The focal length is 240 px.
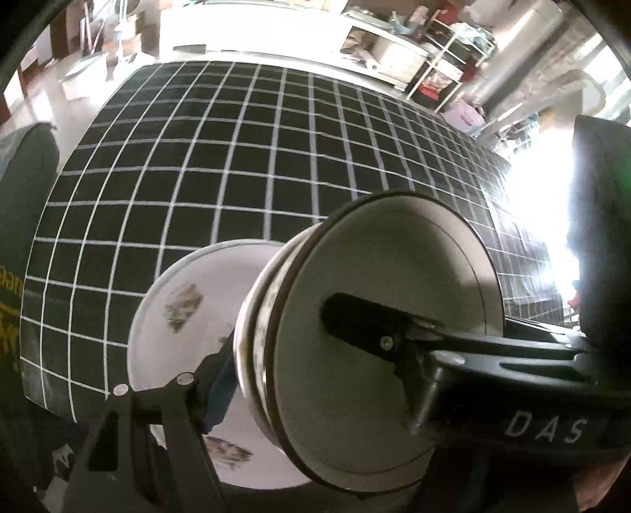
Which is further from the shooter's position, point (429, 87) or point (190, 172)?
point (429, 87)

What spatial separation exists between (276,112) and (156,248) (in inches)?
8.66

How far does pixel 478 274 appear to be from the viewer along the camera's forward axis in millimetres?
116

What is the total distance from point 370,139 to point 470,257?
252 millimetres

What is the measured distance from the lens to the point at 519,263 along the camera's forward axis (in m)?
0.347

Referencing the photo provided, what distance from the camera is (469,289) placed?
0.390 ft

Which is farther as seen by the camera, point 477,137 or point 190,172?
point 477,137

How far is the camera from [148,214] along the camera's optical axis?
0.554 feet

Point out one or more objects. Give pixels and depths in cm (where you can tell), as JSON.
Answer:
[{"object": "white plate", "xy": [178, 316]}, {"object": "grid-patterned tabletop", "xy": [237, 158], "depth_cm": 21.8}]

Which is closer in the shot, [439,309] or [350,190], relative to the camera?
[439,309]

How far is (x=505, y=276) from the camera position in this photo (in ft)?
1.013

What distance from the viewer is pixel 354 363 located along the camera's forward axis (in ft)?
0.339

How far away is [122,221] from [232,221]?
0.347 feet

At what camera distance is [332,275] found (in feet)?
0.337

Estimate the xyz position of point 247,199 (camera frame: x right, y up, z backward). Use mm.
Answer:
(-64, 59, -206)

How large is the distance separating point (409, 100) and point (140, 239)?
6.302ft

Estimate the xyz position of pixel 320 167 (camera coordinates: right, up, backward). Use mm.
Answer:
(1, 104, -247)

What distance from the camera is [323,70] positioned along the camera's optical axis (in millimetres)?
1182
